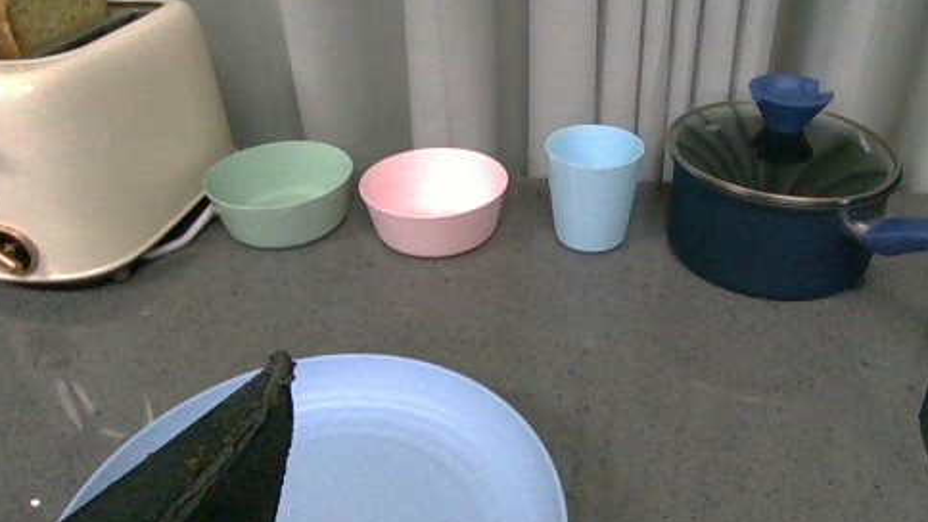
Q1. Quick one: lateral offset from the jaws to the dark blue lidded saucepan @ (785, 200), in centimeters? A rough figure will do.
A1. right: 15

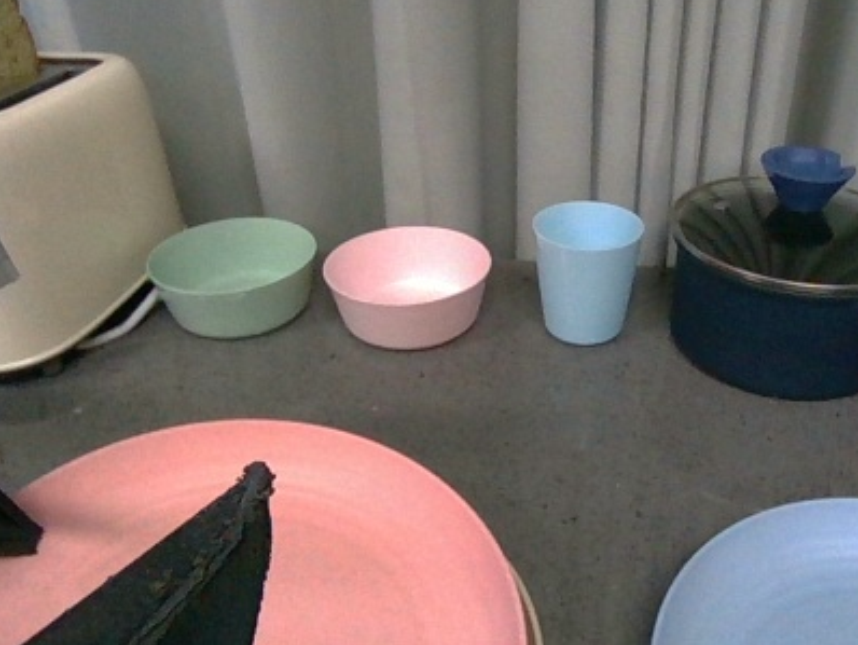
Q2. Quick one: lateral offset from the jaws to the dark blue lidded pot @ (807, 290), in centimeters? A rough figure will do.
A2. right: 14

